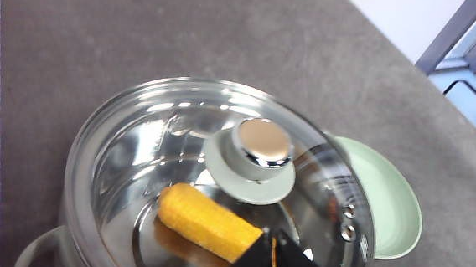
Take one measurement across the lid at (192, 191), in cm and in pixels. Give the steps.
True size ~ 24.1 cm
Endpoints: (66, 207), (353, 173)
Apparent size = sqrt((353 - 66)**2 + (207 - 173)**2) = 289 px
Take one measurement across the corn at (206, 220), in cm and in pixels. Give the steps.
True size ~ 3.9 cm
Endpoints: (193, 241), (217, 203)
Apparent size = sqrt((217 - 193)**2 + (241 - 203)**2) = 45 px
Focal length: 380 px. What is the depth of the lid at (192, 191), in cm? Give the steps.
Distance from the camera = focal length * true size / apparent size = 380 * 24.1 / 289 = 31.7 cm
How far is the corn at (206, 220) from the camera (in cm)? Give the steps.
Distance from the camera = focal length * true size / apparent size = 380 * 3.9 / 45 = 32.9 cm
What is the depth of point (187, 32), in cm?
64.3
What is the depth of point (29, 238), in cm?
34.7
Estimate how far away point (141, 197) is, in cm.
34.8
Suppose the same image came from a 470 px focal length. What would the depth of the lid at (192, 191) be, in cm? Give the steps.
Distance from the camera = focal length * true size / apparent size = 470 * 24.1 / 289 = 39.2 cm
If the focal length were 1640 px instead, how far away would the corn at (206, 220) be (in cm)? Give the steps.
Distance from the camera = focal length * true size / apparent size = 1640 * 3.9 / 45 = 142.1 cm
